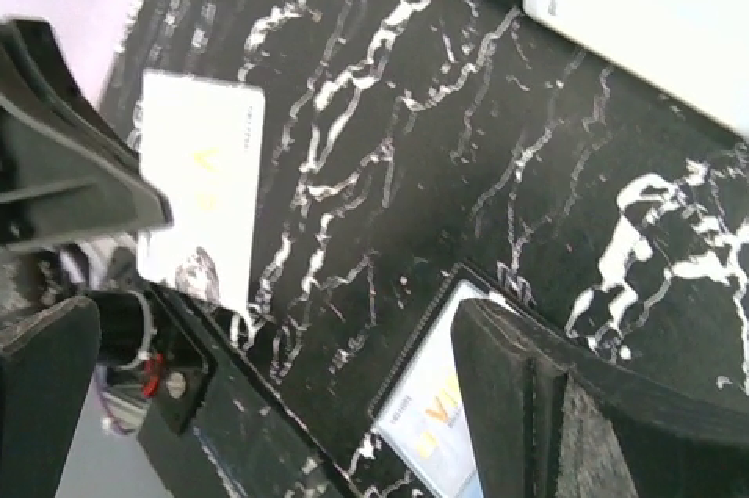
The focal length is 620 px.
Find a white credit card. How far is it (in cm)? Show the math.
Position in the image: (201, 126)
Edges: (186, 293), (204, 80)
Apparent size = √((204 - 186)² + (293 - 80)²) = 214 px
True size ≈ 8.5 cm
Distance = focal length × true size / apparent size = 620 × 8.5 / 214 = 24.6 cm
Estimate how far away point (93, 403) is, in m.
0.588
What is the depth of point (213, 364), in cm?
45.7
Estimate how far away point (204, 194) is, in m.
0.234
